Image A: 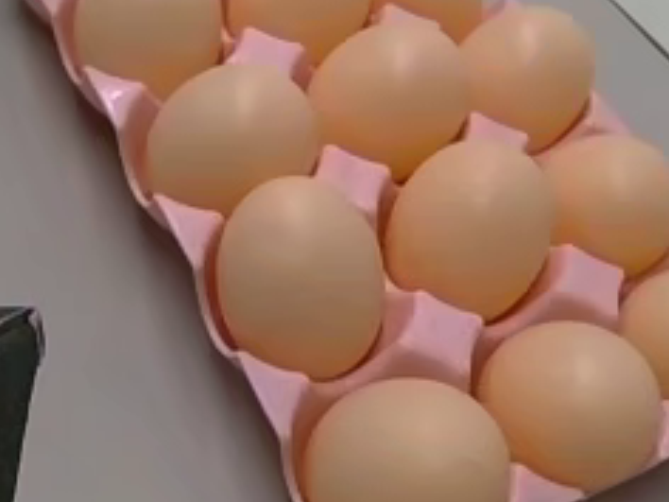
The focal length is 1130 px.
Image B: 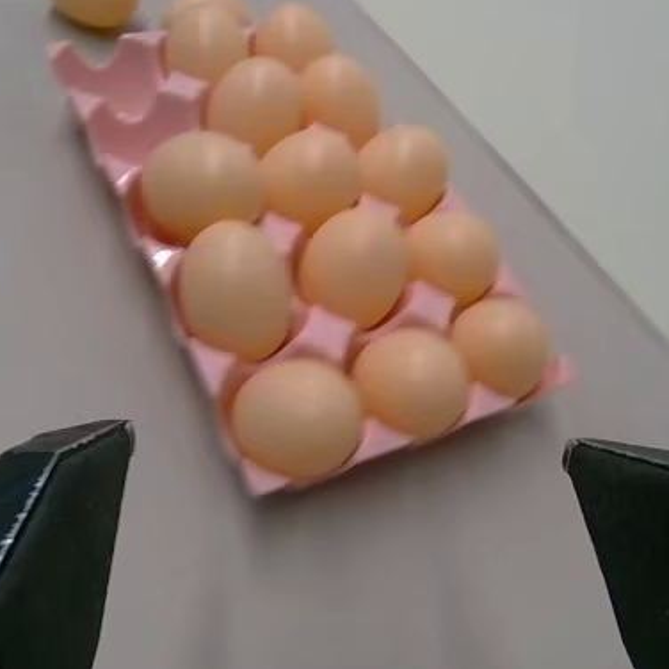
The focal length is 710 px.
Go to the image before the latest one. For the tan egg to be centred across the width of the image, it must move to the left.
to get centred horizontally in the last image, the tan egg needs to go right.
